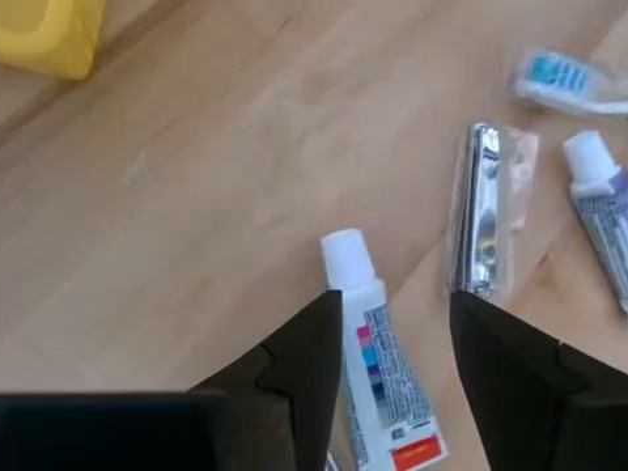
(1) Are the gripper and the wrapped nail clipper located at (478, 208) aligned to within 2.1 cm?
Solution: No.
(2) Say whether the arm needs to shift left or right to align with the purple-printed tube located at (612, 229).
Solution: That's right.
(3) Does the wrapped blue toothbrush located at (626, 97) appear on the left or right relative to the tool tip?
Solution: I'd say right.
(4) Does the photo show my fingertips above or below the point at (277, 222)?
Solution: The fingertips appear below the point at (277, 222) in the photo.
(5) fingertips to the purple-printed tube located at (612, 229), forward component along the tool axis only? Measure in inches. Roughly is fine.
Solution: 3 in from the fingertips.
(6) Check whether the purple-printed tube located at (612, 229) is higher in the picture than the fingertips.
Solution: Yes.
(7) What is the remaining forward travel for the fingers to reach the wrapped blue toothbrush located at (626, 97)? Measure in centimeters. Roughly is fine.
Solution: 13 cm ahead.
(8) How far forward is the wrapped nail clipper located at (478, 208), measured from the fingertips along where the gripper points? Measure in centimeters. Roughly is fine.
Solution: Approximately 7 cm.
